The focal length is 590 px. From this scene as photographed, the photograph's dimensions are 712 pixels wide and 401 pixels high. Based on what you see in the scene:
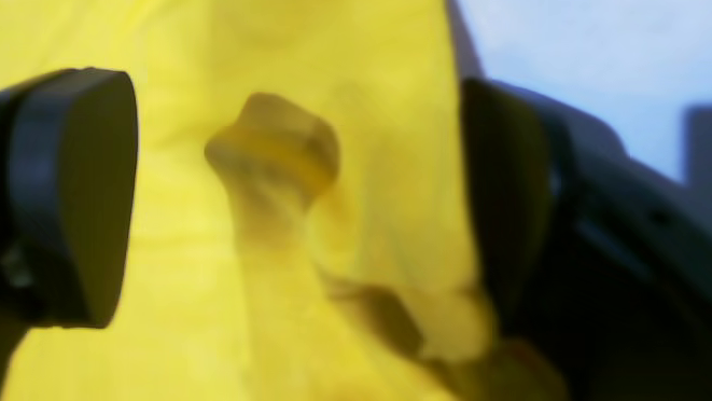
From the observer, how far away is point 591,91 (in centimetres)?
10.5

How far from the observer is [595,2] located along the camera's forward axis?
10.3 cm

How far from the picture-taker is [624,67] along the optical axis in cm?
10.3

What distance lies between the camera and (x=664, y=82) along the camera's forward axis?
100mm

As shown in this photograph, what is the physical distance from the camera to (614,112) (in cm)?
10.4
